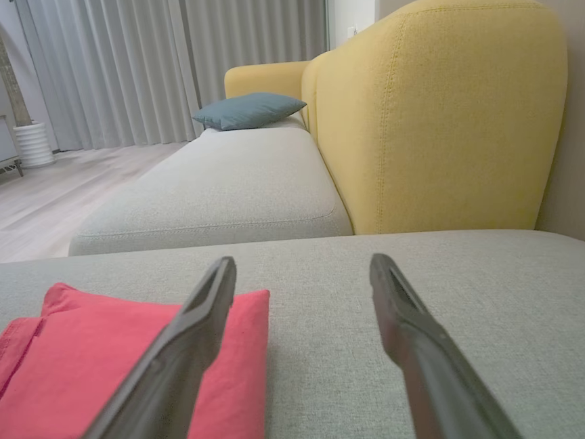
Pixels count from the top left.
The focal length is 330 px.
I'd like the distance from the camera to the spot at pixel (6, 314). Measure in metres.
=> ~0.325 metres.
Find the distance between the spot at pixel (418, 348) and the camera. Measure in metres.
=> ~0.072 metres.
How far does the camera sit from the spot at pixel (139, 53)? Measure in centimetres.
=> ~345.4 centimetres.
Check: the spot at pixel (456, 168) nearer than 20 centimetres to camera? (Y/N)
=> N.
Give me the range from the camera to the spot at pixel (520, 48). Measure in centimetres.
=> ~46.7 centimetres.
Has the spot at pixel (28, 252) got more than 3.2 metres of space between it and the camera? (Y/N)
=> N.
